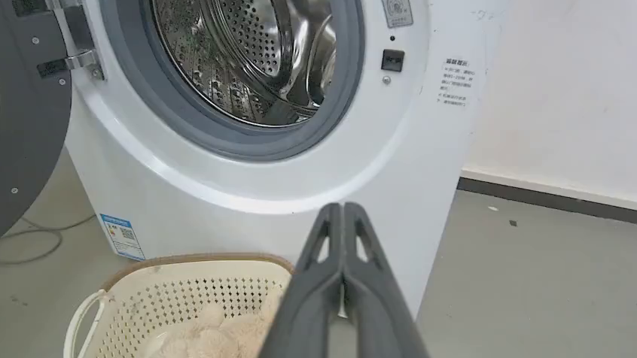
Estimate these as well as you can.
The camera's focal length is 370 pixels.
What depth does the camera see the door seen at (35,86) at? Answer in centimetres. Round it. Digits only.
46
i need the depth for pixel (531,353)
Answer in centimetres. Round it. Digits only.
61
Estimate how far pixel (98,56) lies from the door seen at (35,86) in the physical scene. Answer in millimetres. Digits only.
89
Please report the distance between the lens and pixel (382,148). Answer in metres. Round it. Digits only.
0.45
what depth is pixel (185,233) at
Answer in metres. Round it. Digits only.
0.64
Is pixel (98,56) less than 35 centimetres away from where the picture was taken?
no
